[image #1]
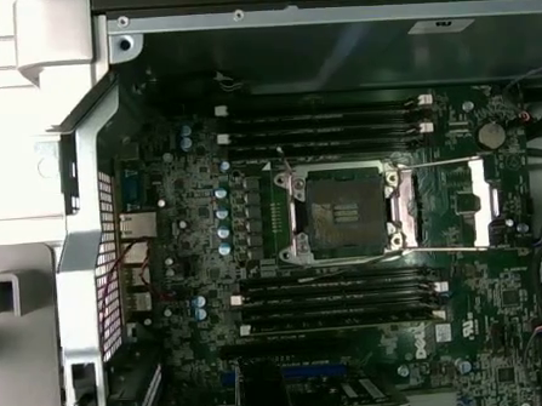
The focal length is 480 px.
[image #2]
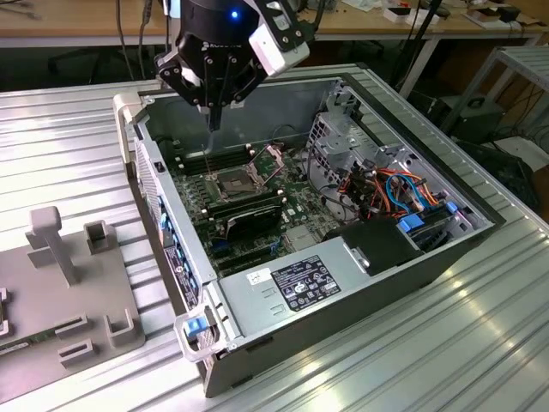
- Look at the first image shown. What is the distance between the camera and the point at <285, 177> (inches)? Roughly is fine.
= 14
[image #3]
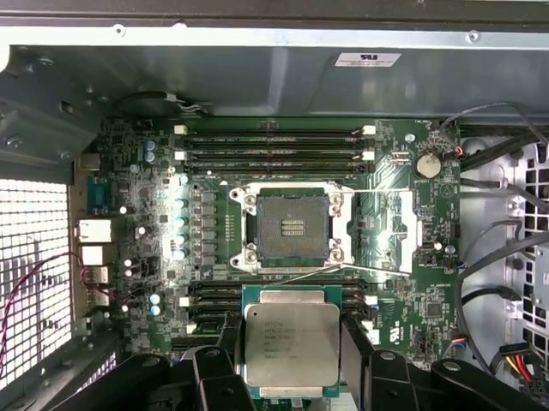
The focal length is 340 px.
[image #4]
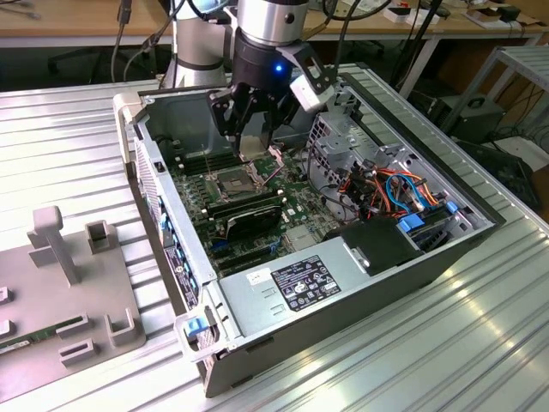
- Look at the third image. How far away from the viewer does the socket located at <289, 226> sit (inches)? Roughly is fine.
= 11
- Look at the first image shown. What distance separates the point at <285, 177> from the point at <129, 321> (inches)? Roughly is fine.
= 6
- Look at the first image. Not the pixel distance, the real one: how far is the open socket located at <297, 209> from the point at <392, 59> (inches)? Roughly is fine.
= 5
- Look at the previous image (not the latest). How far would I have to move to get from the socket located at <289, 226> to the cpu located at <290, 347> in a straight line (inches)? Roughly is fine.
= 6
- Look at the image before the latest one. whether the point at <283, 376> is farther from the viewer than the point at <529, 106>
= Nope.
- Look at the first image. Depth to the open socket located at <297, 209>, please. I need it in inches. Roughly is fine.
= 14
